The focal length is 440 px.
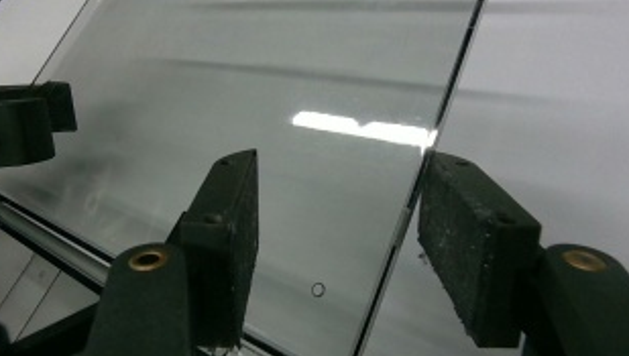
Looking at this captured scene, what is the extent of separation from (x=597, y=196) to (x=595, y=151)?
14 mm

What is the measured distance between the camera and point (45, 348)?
0.199ft

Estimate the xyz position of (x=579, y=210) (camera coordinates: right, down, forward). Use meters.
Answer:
(0.074, 0.009, 0.125)

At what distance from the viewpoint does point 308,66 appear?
0.190 metres

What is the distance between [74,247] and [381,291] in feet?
0.490

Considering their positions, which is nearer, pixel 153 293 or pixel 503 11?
pixel 153 293

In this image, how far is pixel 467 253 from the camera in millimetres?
75

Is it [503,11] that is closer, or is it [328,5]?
[503,11]

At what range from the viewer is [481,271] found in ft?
0.230

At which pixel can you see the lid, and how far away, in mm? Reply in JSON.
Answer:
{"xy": [279, 98], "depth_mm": 188}

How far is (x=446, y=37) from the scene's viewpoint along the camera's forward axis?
0.554ft

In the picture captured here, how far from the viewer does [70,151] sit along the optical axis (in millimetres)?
238

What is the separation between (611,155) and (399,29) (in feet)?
0.293

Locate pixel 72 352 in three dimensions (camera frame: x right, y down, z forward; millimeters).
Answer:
(-35, 25, 64)

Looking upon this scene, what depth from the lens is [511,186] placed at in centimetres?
13.6

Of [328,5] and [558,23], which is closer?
[558,23]

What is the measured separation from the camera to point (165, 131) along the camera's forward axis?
0.690 feet

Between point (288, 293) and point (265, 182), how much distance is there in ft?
0.159
